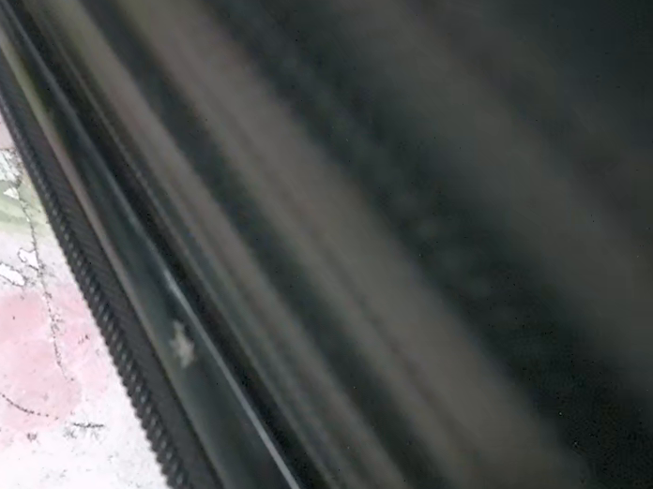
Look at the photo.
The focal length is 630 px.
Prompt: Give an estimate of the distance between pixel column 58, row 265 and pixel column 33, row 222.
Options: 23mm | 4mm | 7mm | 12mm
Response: 23mm

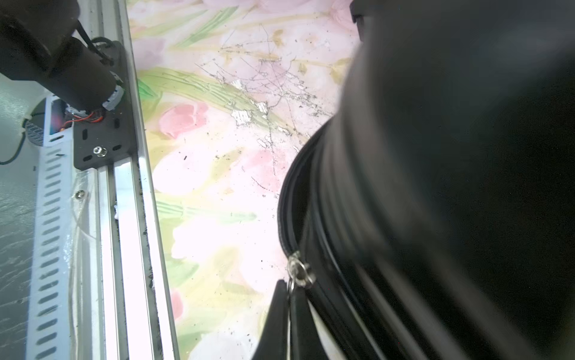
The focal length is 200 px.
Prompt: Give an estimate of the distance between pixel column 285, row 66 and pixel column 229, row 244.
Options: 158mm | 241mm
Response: 241mm

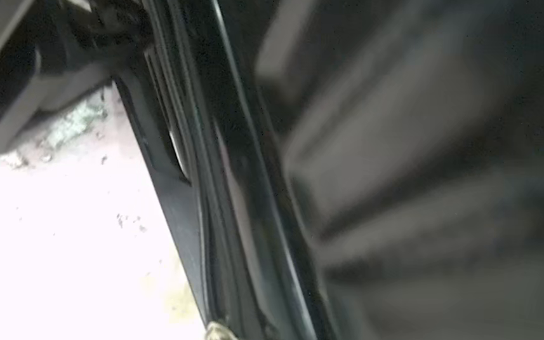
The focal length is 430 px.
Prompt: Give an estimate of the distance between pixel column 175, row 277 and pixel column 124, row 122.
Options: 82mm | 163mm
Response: 82mm

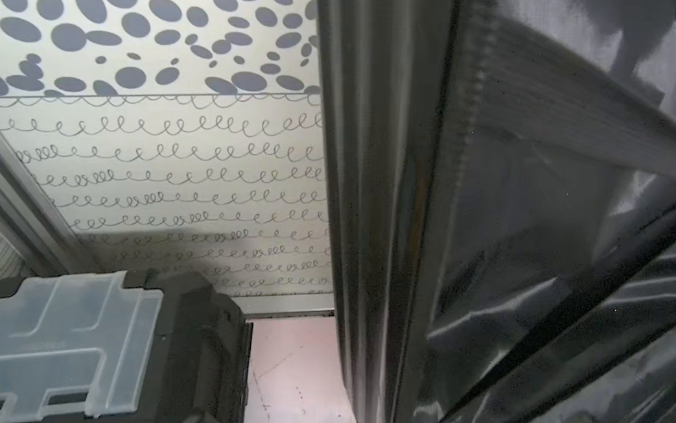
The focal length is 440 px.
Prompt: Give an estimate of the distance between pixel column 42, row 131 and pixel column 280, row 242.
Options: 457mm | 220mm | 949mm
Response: 220mm

